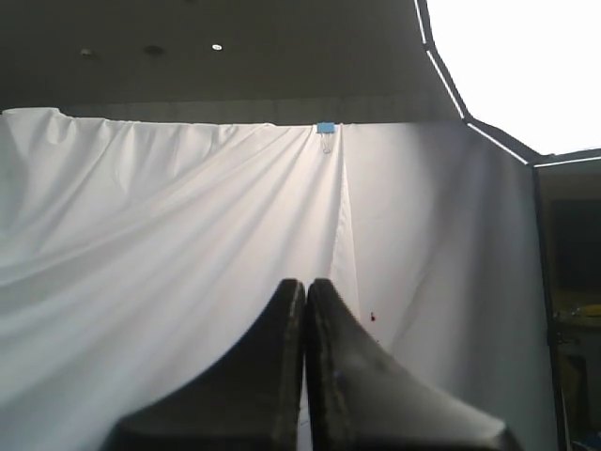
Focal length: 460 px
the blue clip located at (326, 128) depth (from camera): 130 centimeters
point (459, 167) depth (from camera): 131 centimeters
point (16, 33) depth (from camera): 355 centimeters
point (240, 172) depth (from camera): 128 centimeters
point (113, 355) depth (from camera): 121 centimeters
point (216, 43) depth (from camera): 359 centimeters
